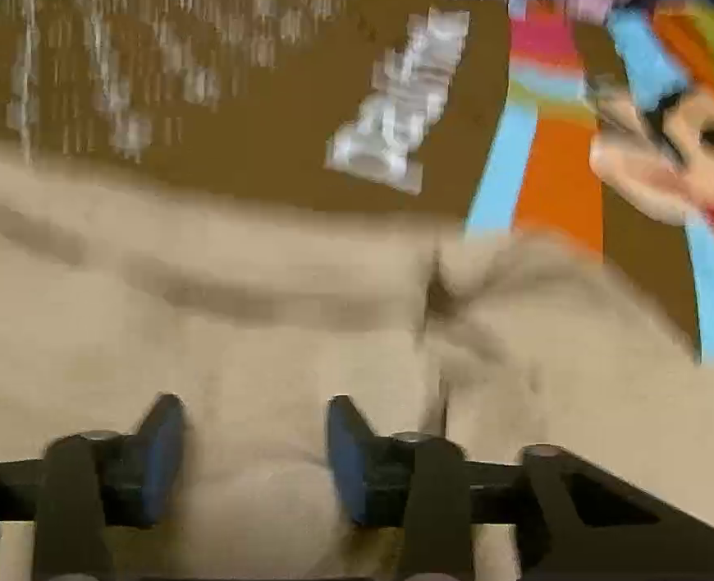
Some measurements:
**Question:** Compute the depth of pixel 550,248 in camera coordinates. Tell me briefly.
**Answer:** Relative to the camera, pixel 550,248 sits at a depth of 10.7 inches.

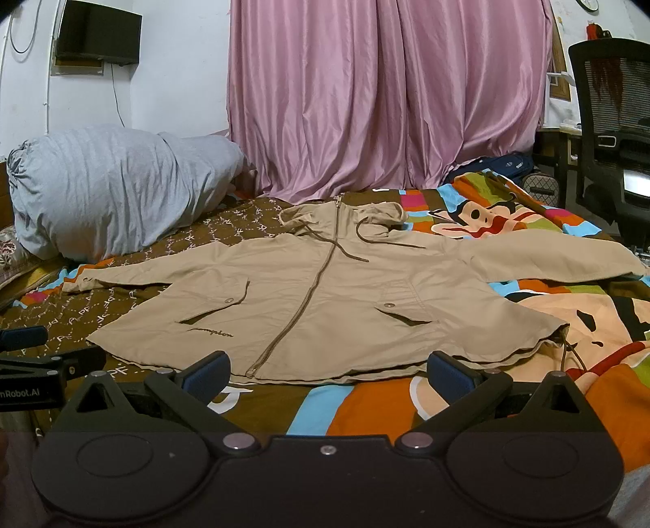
**Question:** Compute the depth of pixel 210,99 in camera coordinates. Tell me briefly.
**Answer:** Relative to the camera, pixel 210,99 sits at a depth of 56.6 inches.

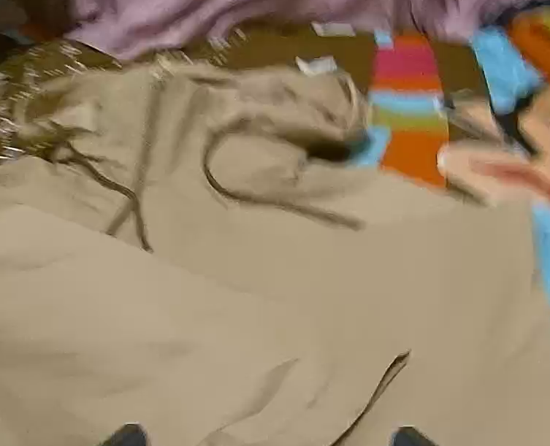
**Question:** Compute the depth of pixel 327,32 in camera coordinates. Tell me briefly.
**Answer:** Relative to the camera, pixel 327,32 sits at a depth of 35.2 inches.

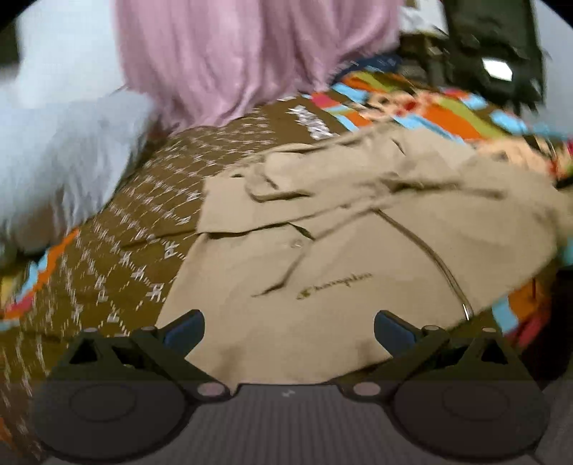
**Question:** Compute the depth of pixel 490,307 in camera coordinates. Tell me briefly.
**Answer:** Relative to the camera, pixel 490,307 sits at a depth of 8.3 inches.

